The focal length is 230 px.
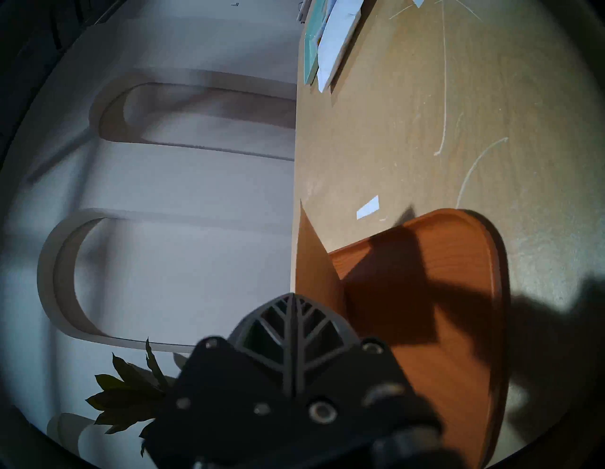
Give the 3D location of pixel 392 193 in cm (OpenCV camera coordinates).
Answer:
(8.4, -3.5, 19.9)

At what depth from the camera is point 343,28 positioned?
283 mm

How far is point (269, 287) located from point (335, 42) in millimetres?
1451

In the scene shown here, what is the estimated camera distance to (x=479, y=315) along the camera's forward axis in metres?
0.11

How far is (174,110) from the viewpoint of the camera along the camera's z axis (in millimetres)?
1794

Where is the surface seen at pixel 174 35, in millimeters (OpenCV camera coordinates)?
(-1188, -1884, 1799)

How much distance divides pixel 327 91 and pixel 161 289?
4.942 ft

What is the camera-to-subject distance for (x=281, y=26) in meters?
2.14

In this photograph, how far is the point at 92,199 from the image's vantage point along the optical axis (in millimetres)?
1268

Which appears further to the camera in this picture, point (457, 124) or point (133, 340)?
point (133, 340)

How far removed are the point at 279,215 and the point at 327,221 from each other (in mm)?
1219

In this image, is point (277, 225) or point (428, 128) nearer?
point (428, 128)

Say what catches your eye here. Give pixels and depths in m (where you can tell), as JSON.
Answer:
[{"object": "envelope", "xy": [313, 261]}, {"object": "tray", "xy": [457, 294], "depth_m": 0.124}]

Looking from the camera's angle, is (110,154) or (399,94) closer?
(399,94)

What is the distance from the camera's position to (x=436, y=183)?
0.15 m

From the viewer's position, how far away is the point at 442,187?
14.5 centimetres

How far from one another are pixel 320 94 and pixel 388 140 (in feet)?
1.03

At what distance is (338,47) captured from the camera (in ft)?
1.00
